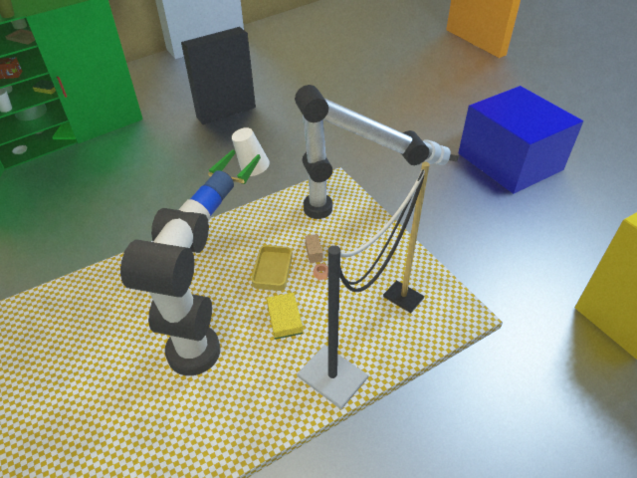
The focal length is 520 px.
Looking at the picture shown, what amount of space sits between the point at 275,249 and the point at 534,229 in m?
1.445

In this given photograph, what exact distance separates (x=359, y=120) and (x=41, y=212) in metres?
1.871

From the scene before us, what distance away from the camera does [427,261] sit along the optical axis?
4.642 ft

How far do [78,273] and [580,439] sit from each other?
1.628 metres

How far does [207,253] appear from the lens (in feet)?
4.742

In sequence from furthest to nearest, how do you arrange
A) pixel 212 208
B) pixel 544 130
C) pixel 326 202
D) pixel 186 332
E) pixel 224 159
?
pixel 544 130, pixel 326 202, pixel 224 159, pixel 212 208, pixel 186 332

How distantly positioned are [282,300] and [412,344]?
333 mm

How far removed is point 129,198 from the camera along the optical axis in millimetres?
2555

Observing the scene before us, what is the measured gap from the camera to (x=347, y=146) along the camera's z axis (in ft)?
9.303

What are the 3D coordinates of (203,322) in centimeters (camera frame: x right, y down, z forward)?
(-24.7, 17.8, 110.3)

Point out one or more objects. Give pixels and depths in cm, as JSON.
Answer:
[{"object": "sponge", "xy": [285, 316], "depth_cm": 125.4}, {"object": "cup", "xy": [249, 150], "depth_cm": 135.0}, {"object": "tray", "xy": [272, 268], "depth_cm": 139.9}, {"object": "box", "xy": [314, 248], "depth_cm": 140.3}]

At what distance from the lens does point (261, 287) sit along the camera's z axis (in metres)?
1.346

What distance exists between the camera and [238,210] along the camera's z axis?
1570 mm

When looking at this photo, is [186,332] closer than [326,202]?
Yes

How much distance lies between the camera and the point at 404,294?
1304 mm

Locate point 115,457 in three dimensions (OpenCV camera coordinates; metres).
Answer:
(-0.414, 0.447, 1.047)

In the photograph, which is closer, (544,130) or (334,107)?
(334,107)

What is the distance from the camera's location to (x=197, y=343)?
114.3 centimetres
